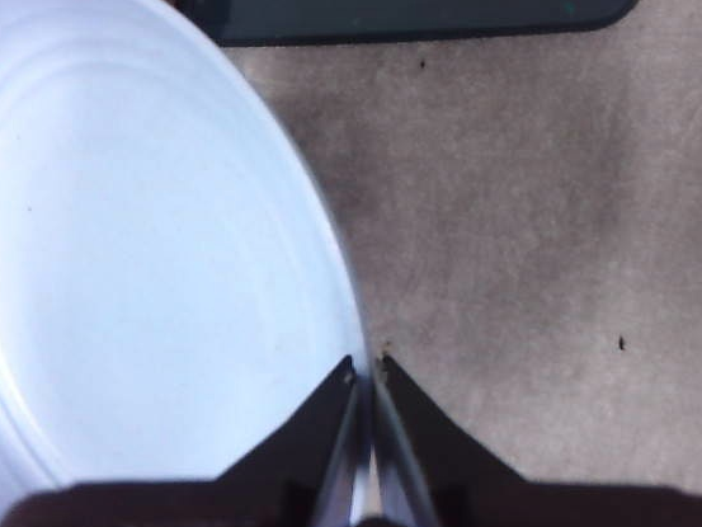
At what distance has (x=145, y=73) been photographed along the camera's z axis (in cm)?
15.7

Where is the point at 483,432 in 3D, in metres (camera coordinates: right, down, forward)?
(0.061, 0.079, 0.266)

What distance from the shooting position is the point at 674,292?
240 mm

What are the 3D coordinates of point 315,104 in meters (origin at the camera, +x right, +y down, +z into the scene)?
(-0.020, -0.090, 0.324)

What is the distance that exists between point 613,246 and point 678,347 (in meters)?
0.049

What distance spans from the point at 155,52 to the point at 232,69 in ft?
0.106

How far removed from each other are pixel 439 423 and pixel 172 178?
110mm

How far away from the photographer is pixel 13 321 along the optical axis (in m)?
0.207

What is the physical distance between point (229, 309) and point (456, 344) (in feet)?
0.454

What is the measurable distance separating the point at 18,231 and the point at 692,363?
10.29 inches

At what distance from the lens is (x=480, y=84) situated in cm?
28.6

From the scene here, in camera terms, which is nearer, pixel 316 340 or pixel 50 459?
pixel 316 340

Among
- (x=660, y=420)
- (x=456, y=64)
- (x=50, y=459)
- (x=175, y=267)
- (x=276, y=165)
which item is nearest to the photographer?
(x=276, y=165)

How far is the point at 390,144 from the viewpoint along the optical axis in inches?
11.93

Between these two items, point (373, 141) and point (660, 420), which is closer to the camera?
point (660, 420)

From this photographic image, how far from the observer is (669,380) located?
23.7cm

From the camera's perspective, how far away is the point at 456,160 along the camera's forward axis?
287 millimetres

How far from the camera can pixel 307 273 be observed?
152 mm

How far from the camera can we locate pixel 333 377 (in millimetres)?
116

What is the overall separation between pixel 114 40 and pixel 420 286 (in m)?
0.179

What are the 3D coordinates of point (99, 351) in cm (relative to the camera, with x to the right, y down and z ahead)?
(-8.5, 3.0, 19.7)

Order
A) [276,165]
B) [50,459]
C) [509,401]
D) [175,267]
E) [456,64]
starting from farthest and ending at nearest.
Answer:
[456,64]
[509,401]
[50,459]
[175,267]
[276,165]

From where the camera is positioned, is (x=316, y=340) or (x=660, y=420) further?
(x=660, y=420)
